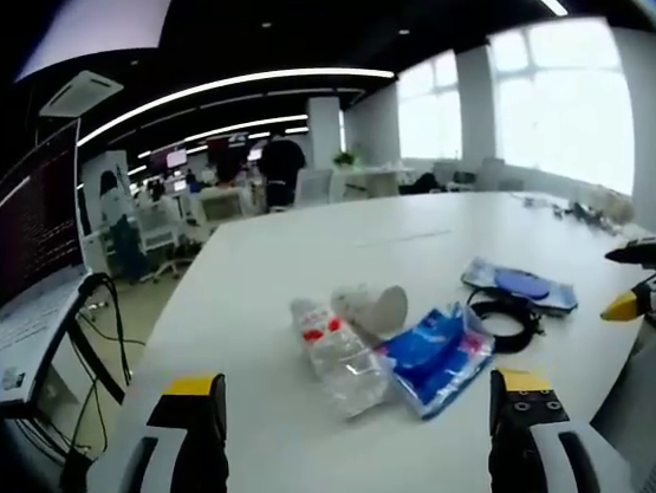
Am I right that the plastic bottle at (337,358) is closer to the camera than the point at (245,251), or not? yes
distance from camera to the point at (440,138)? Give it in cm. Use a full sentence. The camera sees the point at (440,138) at a depth of 338 cm.
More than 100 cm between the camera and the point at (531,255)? no
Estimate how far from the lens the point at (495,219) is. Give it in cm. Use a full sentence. From the lens, the point at (495,219) is about 77 cm away.
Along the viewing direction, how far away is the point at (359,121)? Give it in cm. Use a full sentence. Relative to the camera, the point at (359,121) sits at a depth of 584 cm.
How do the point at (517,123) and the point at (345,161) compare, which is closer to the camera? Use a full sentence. Between the point at (517,123) and the point at (345,161), the one more in the foreground is the point at (517,123).
